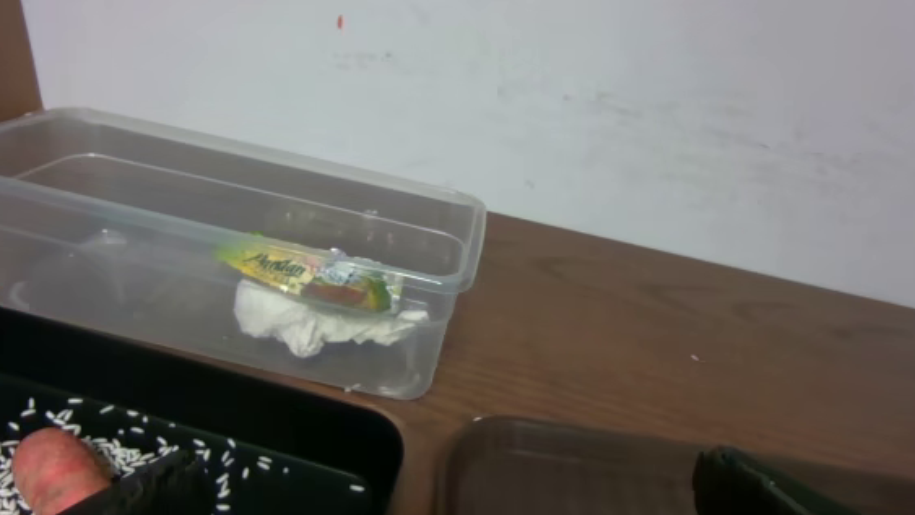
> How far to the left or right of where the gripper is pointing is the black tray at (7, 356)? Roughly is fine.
I'd say 24 centimetres to the left.
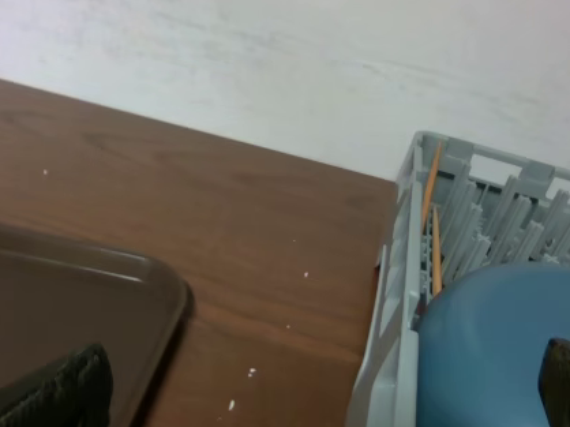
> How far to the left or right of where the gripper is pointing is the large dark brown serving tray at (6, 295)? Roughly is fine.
I'd say 21 centimetres to the left.
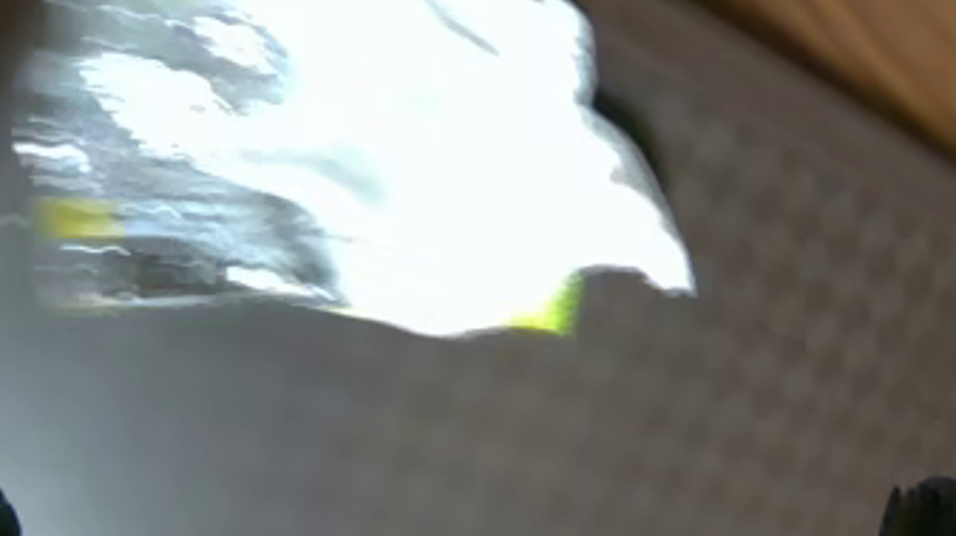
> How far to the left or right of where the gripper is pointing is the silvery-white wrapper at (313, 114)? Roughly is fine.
I'd say 3 centimetres to the left.
